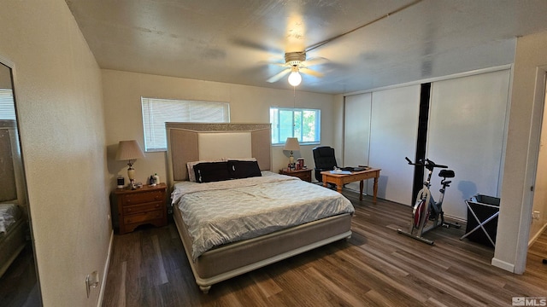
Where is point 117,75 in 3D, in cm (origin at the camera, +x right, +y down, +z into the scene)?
(-232, -116, 337)

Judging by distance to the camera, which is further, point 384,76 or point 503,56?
point 384,76

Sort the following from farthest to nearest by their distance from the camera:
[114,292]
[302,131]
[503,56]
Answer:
[302,131]
[503,56]
[114,292]

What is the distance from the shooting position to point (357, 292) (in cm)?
212

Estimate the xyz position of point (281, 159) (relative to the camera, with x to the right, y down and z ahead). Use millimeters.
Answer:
(185, 127, 5164)

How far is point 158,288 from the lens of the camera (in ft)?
7.09

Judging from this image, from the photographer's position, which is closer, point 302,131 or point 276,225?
point 276,225

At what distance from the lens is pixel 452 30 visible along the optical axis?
2043mm

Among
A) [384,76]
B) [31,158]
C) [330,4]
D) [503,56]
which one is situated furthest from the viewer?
[384,76]

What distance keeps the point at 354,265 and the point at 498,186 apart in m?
2.65

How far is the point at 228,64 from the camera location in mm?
3066

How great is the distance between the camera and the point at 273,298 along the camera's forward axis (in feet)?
6.75

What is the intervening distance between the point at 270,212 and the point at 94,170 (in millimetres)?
1771

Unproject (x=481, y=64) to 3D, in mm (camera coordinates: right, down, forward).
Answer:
(2868, -1231, 3121)

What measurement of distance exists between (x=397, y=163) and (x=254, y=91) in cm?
327

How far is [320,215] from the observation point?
275cm

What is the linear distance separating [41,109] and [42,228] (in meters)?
0.51

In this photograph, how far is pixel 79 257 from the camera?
1402 mm

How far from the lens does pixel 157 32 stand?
2068 mm

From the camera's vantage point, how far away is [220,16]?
1786 millimetres

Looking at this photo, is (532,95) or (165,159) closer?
(532,95)

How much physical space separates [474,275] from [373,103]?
3524mm

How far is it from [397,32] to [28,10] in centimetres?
250
